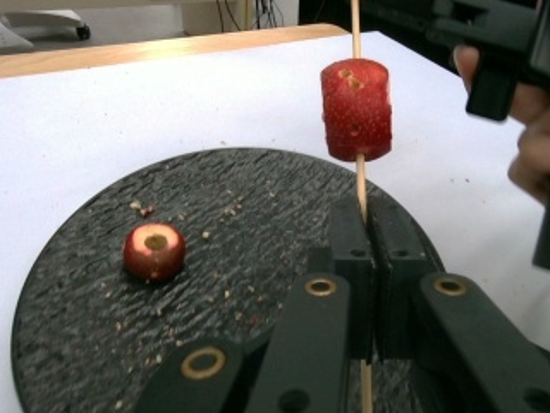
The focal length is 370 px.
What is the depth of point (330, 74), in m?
0.10
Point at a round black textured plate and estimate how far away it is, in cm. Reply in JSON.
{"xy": [100, 322], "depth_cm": 16.7}
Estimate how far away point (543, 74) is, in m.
0.12
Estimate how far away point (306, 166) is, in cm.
26.6
